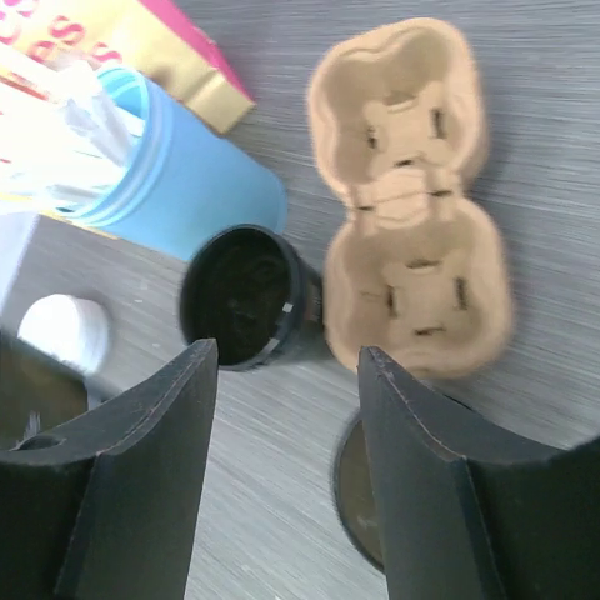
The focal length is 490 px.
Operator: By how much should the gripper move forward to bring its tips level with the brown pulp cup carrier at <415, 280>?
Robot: 135mm
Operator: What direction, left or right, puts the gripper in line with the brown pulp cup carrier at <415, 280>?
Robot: right
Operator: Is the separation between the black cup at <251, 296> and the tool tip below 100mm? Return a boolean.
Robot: false
